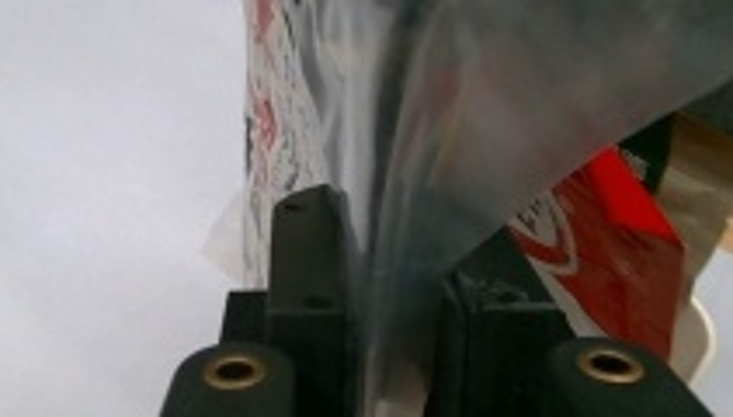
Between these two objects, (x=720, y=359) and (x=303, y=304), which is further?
(x=720, y=359)

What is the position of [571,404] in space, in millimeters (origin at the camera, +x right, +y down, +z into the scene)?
(18, 17, 67)

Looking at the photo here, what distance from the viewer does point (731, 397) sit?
1.303 ft

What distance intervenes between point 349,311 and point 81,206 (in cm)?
37.8

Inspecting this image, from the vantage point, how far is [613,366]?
74 mm

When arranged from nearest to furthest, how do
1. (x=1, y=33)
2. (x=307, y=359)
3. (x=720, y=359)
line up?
(x=307, y=359)
(x=720, y=359)
(x=1, y=33)

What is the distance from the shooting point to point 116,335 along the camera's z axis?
37.1 cm

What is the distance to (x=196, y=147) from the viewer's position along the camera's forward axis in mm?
462

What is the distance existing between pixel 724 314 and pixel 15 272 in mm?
385

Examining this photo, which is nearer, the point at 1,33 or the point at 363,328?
the point at 363,328

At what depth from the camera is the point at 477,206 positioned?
0.286ft

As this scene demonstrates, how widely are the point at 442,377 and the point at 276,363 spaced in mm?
22

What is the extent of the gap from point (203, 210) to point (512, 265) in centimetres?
36.1

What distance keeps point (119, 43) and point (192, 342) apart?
9.81 inches

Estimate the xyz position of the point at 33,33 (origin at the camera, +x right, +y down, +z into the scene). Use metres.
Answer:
(-0.236, -0.124, 0.515)

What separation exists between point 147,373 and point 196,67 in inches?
9.14

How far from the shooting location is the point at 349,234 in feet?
0.299

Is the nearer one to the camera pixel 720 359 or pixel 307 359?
pixel 307 359

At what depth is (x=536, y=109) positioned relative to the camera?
0.086 m

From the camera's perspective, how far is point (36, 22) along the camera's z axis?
523 millimetres

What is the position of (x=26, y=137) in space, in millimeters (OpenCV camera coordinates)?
(-209, -44, 449)

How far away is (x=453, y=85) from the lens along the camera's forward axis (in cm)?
8.2

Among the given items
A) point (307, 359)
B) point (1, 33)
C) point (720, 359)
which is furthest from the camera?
point (1, 33)
